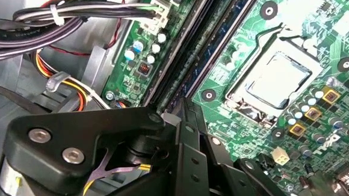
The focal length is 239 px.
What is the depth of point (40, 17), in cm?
12.1
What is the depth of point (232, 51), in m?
0.181
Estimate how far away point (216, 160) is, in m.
0.113
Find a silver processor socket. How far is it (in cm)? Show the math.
Pixel: (276, 78)
Edge pixels: (253, 120), (299, 36)
Size in the image = √((299 - 253)² + (120 - 36)²) = 96 px
Physical size ≈ 7.3 cm
Depth = focal length · physical size / size in the image = 239 · 7.3 / 96 = 18.2 cm
